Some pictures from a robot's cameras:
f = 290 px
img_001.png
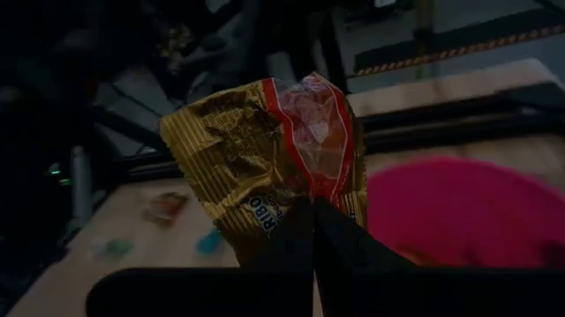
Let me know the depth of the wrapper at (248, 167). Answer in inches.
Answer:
4.2 in
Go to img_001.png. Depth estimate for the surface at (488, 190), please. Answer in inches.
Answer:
7.4 in
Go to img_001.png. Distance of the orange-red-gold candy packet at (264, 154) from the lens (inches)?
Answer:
4.3 in
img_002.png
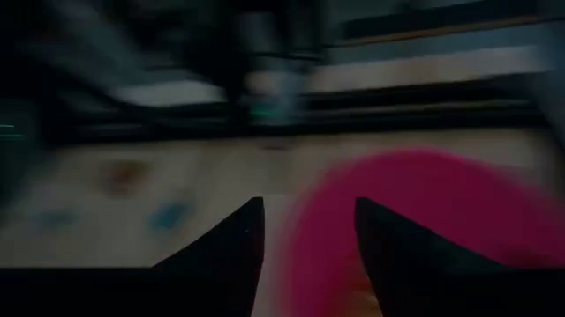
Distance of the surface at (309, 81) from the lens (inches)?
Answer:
17.9 in
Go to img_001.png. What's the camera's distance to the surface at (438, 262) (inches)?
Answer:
9.3 in
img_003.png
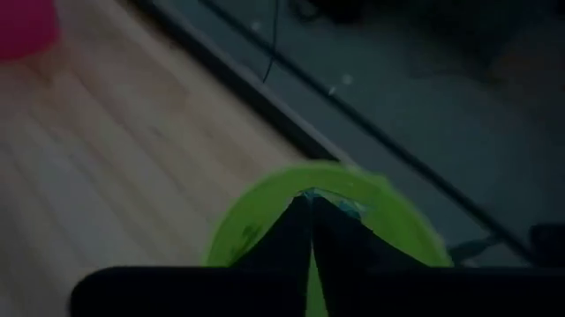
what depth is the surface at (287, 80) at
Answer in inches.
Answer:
66.5 in
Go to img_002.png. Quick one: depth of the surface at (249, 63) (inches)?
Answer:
14.4 in
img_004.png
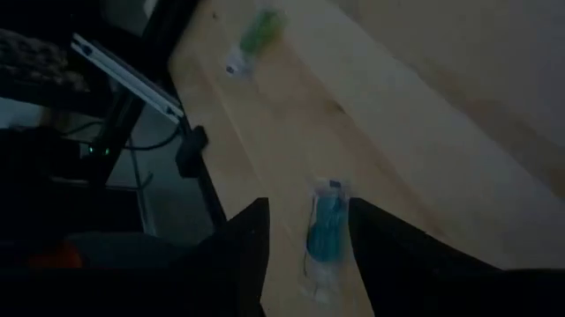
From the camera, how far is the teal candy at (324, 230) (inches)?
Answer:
7.3 in
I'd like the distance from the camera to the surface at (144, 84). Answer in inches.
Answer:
13.7 in
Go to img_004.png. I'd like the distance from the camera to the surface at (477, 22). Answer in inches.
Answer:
5.8 in
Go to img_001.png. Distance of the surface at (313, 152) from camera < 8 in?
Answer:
yes
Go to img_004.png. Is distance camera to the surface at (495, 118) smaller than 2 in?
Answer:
no
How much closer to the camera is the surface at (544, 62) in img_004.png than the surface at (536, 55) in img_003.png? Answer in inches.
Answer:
95.5 in
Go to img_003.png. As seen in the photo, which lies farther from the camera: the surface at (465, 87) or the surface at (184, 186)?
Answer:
the surface at (465, 87)
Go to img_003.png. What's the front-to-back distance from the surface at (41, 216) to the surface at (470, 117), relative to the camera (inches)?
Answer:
63.7 in
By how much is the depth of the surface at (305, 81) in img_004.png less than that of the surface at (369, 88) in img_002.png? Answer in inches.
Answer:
7.0 in
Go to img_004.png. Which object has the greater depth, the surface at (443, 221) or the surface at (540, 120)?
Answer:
the surface at (443, 221)
